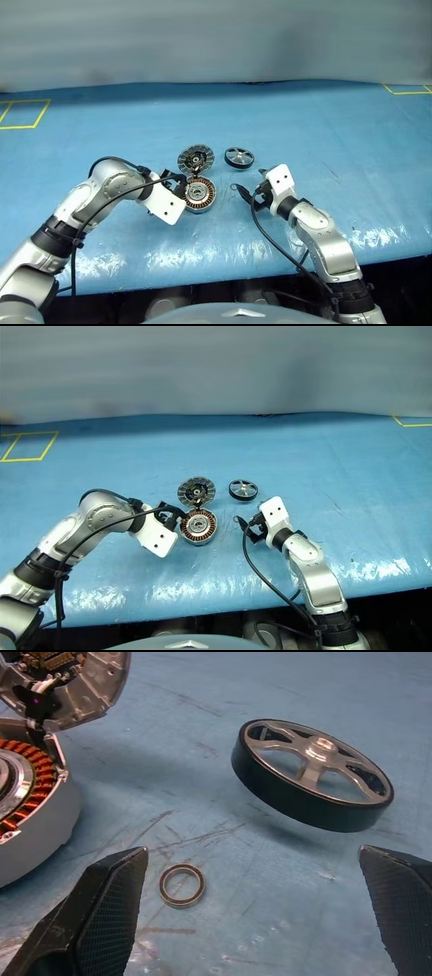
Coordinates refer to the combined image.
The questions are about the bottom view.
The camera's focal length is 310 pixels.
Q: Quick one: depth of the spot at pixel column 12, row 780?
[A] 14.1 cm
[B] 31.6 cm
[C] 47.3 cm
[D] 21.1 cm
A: A
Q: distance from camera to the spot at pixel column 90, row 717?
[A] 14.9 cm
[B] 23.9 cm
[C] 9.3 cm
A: A
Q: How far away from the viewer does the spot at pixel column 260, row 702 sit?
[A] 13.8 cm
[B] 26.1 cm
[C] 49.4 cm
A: B
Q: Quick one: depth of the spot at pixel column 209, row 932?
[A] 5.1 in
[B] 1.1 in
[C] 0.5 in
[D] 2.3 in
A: A
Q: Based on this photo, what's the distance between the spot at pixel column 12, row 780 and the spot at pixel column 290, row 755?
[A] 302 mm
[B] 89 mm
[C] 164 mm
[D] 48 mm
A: C
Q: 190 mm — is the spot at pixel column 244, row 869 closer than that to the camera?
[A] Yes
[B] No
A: A
